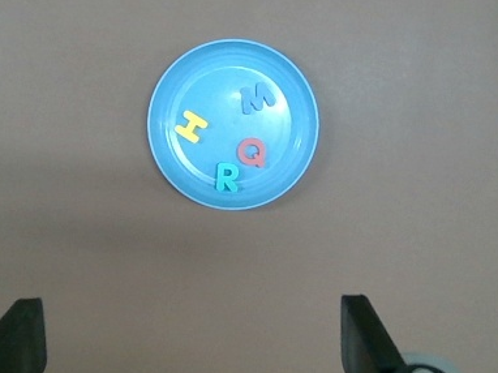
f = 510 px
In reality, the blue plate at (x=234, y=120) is 198 millimeters wide.
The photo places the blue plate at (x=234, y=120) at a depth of 601 millimeters.
